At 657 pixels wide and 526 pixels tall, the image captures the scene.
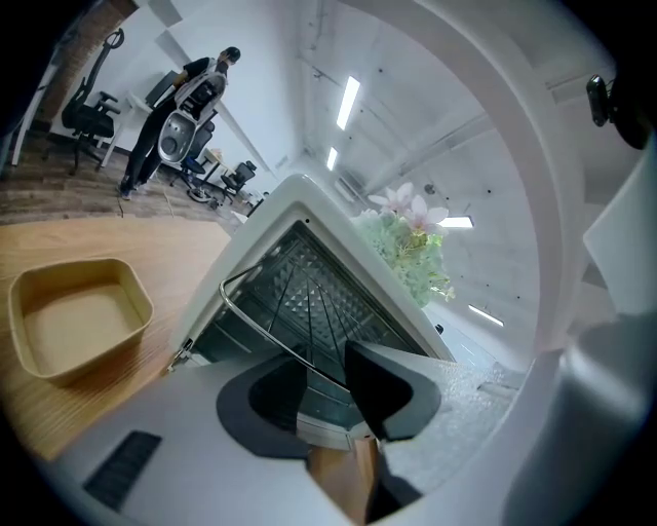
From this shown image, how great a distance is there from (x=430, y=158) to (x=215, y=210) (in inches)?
160.33

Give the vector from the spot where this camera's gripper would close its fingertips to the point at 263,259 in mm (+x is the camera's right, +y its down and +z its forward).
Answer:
(-65, -59, 25)

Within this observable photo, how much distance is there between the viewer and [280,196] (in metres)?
0.106

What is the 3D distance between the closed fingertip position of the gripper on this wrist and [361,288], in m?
0.052

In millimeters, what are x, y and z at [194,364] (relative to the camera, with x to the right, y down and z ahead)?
(-164, 123, 139)

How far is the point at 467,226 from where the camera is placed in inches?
74.62

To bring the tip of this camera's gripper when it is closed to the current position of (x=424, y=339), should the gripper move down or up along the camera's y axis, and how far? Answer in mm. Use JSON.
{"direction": "down", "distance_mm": 35}

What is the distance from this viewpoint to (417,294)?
0.185 meters

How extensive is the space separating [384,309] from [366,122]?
12.438ft

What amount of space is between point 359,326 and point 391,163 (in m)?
3.823

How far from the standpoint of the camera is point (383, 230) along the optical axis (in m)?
0.199

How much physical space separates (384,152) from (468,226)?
91.10 inches

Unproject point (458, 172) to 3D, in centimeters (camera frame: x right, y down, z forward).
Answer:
(224.6, -159.0, 194.6)

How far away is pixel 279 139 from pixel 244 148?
3.384 feet

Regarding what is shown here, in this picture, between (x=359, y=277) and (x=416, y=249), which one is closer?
(x=359, y=277)

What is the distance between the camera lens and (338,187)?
16.070 ft

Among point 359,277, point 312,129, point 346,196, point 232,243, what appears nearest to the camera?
point 232,243

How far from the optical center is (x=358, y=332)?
0.421 m

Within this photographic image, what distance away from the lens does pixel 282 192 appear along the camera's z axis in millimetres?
106

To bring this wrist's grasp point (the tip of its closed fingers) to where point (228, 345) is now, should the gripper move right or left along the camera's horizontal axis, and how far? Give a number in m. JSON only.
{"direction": "left", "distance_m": 0.157}

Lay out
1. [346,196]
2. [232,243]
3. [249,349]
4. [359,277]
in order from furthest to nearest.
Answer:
[346,196] > [249,349] > [359,277] > [232,243]

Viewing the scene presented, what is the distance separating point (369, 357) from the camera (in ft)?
0.270

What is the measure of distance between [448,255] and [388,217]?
494.8 centimetres

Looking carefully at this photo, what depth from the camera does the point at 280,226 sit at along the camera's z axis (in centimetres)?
11.7

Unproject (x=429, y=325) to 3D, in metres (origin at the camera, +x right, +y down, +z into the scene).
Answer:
(0.115, 0.067, 0.150)

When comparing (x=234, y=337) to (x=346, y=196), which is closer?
(x=234, y=337)

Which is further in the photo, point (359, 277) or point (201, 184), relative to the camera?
point (201, 184)
